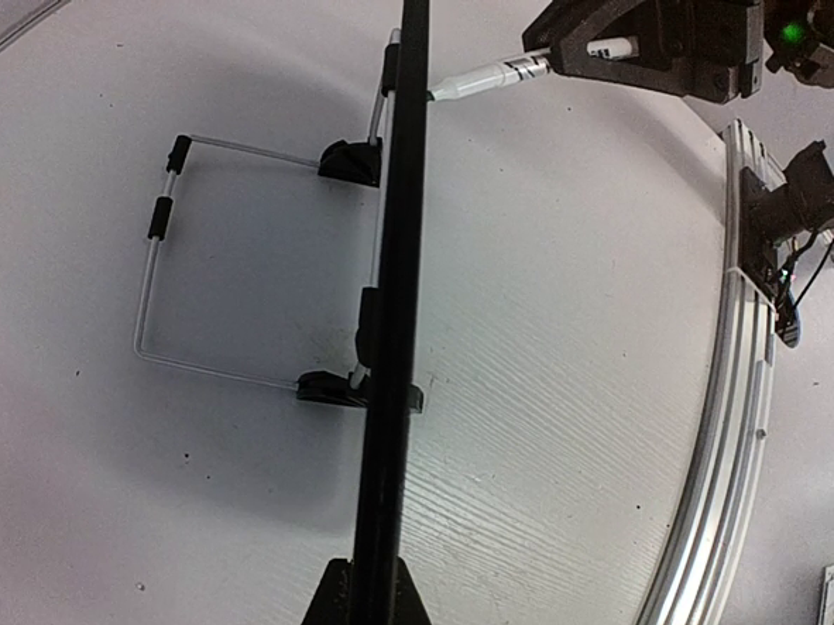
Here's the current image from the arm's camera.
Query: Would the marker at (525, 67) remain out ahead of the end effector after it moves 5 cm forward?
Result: yes
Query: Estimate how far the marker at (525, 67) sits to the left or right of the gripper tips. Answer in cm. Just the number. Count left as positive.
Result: -5.5
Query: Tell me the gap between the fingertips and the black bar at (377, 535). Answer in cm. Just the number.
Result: 3.7
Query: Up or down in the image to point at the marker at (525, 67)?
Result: up
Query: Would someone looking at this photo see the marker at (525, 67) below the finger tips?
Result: no
